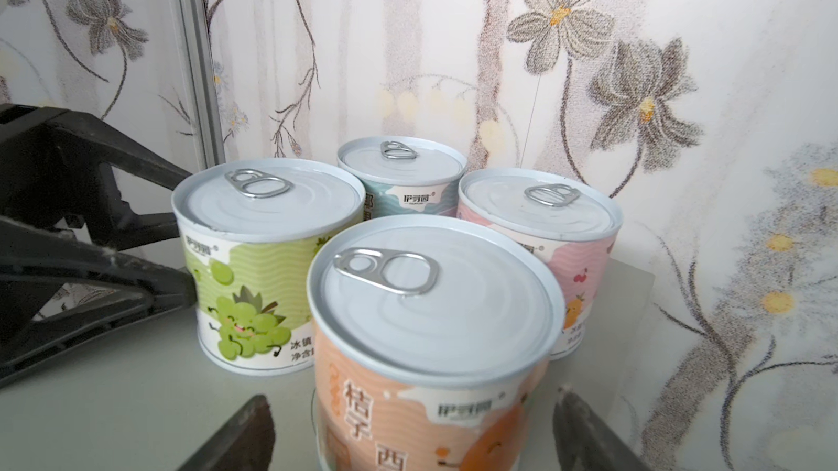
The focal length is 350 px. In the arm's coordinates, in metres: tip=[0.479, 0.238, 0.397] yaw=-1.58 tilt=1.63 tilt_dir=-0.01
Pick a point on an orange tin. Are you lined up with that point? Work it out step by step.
Orange tin: pixel (434, 294)
Spot straight below the gripper: (408, 416)
Gap right in the image ≈ 0.006 m
Gap up in the image ≈ 0.020 m
Image right, in the arm's axes = (cos(yaw), sin(yaw)) = (cos(-1.58), sin(-1.58)) = (-0.009, -1.000)
Image up, in the arm's axes = (-sin(yaw), cos(yaw)) = (1.000, -0.009)
Move = gap right · image right + gap up · image up = 0.006 · (-0.009, -1.000) + 0.020 · (1.000, -0.009) = (0.020, -0.006) m
Goal = tip + move = (0.479, 0.238) + (0.020, -0.006) = (0.499, 0.232) m
Distance to move = √(0.020² + (-0.006)²) = 0.021 m
Lined up (within 0.02 m)? 0.021 ≥ 0.02, so no
